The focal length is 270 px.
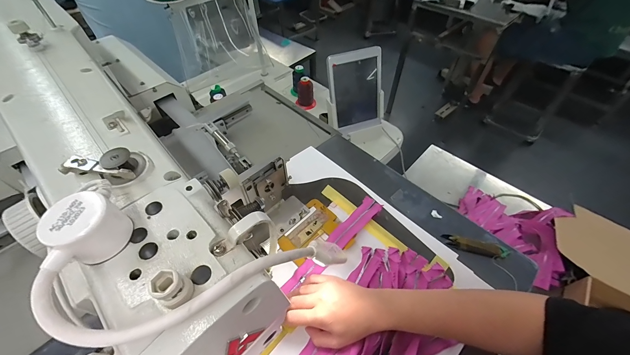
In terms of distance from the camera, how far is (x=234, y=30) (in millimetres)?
837

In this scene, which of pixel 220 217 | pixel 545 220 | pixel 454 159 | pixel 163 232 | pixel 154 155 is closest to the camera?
pixel 163 232

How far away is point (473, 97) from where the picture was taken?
209.9 cm

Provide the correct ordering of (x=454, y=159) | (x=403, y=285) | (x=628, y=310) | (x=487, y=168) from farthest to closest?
(x=487, y=168)
(x=454, y=159)
(x=628, y=310)
(x=403, y=285)

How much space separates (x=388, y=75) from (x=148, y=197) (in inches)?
77.85

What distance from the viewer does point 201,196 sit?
228mm

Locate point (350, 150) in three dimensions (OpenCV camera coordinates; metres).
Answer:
(0.081, -0.062, 0.606)

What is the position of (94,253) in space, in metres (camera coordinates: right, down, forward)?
(-0.145, 0.050, 0.174)

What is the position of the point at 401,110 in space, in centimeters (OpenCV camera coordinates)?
(63.6, -49.2, 194.5)

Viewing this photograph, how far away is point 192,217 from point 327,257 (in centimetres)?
13.3

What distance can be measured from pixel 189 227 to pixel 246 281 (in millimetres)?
64

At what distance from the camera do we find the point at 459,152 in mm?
1904

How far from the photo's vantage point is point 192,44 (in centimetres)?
81.5

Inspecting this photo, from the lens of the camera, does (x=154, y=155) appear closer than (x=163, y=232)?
No

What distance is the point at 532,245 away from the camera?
72.4cm

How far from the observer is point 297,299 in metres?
0.36

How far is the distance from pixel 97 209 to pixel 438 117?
7.135 ft

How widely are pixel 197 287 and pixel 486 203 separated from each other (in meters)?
0.78

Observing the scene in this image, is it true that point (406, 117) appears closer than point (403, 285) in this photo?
No

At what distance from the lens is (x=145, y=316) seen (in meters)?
0.16

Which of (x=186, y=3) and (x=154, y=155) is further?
(x=186, y=3)

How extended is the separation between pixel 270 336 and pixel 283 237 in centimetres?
18.9

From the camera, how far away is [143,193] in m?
0.22
